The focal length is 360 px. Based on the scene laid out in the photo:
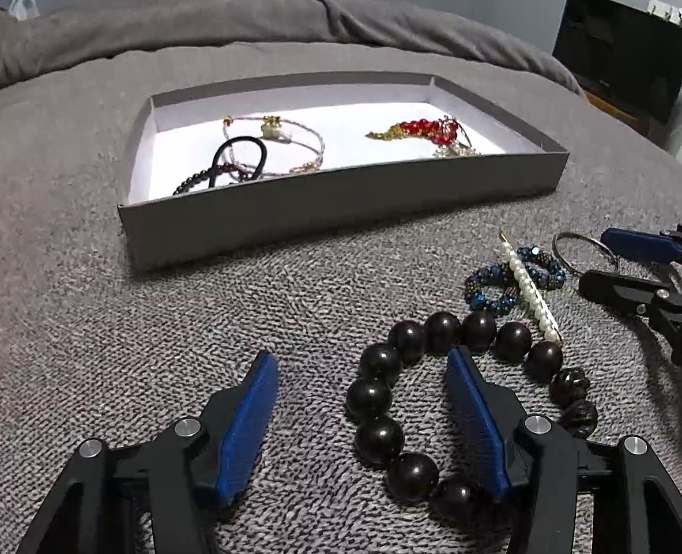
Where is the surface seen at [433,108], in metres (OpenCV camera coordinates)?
(0.098, -0.181, 0.342)

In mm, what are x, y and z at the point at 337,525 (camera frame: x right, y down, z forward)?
(-2, 67, 79)

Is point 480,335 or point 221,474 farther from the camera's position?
point 480,335

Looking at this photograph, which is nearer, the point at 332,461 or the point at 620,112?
the point at 332,461

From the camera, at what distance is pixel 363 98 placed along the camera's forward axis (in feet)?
1.06

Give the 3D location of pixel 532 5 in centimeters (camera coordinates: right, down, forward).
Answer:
(113.0, -165.3, 144.4)

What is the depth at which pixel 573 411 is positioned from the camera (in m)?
0.10

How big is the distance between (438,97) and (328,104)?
0.12 metres

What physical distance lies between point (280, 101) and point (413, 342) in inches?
10.37

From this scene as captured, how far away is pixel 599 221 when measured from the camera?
0.692ft

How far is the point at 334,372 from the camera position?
11.8cm

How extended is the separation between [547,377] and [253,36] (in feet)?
2.43

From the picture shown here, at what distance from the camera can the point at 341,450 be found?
0.318 feet

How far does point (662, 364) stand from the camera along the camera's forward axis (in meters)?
0.12

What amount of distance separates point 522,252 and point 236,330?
149 millimetres

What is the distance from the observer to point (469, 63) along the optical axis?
2.110 ft

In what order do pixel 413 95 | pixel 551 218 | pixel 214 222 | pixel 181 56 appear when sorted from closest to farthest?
pixel 214 222
pixel 551 218
pixel 413 95
pixel 181 56

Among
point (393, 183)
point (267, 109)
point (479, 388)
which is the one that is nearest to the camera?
point (479, 388)

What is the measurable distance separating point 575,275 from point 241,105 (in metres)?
0.29

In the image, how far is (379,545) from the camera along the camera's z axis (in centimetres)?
7.5

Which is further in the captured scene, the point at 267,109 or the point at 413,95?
the point at 413,95

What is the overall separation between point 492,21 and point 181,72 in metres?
2.36

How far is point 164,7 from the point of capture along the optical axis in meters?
0.53
